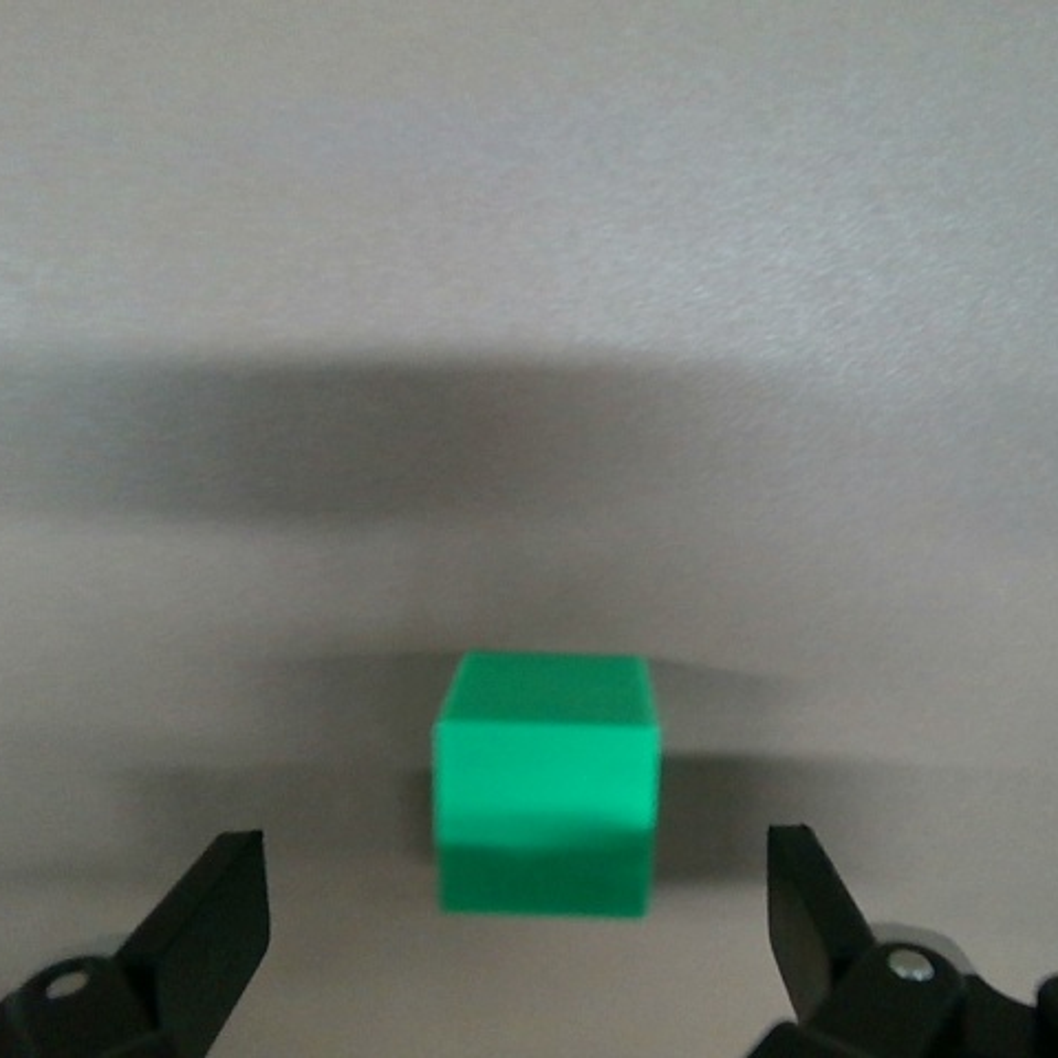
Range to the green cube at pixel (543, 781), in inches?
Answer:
5.1 in
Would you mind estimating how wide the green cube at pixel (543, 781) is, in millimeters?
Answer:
35 mm
